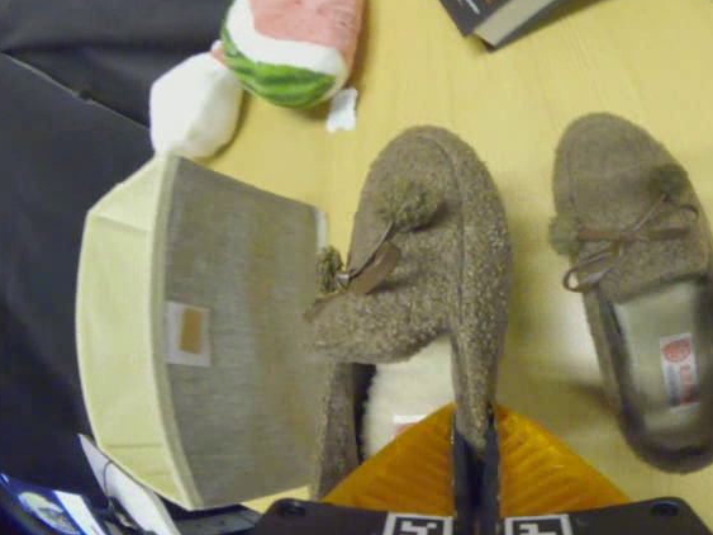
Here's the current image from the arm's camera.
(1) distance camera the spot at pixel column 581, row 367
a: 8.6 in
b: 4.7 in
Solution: a
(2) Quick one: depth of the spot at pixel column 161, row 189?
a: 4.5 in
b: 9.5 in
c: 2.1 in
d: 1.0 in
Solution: b
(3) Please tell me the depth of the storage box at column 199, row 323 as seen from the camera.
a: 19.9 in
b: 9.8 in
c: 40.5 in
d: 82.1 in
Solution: b
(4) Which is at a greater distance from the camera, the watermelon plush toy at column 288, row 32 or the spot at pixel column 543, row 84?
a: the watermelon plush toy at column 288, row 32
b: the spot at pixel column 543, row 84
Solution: a
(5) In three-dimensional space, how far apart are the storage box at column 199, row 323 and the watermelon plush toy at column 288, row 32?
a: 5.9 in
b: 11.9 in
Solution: b
